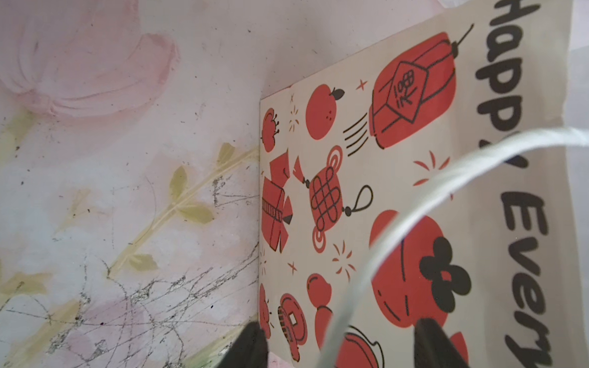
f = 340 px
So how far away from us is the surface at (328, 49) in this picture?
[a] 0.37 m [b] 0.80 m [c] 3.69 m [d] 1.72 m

a

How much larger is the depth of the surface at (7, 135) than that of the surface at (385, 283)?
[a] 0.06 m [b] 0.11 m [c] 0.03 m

a

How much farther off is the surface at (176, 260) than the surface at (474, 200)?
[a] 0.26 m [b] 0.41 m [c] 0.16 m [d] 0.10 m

c

